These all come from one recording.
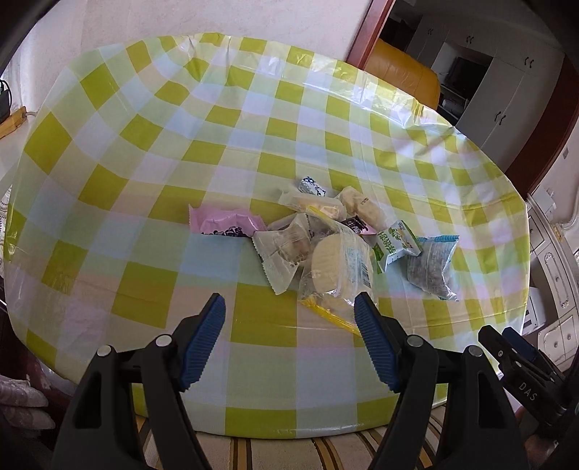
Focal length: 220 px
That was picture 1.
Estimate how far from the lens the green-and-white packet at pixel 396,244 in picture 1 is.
about 24.3 cm
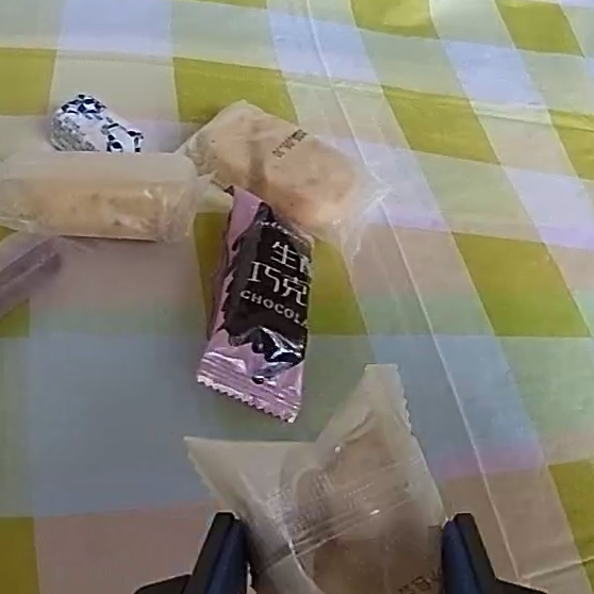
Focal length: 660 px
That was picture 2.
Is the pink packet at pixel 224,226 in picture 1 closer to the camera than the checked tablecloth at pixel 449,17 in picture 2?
yes
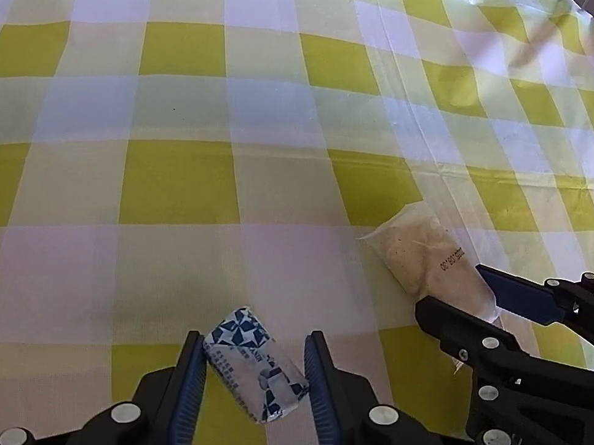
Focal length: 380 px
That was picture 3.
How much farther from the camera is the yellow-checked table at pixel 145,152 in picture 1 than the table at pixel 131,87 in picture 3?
4.6 cm
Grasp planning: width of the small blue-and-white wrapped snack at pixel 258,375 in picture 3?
about 2.1 cm
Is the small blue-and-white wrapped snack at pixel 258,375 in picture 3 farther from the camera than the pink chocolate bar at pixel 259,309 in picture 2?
no
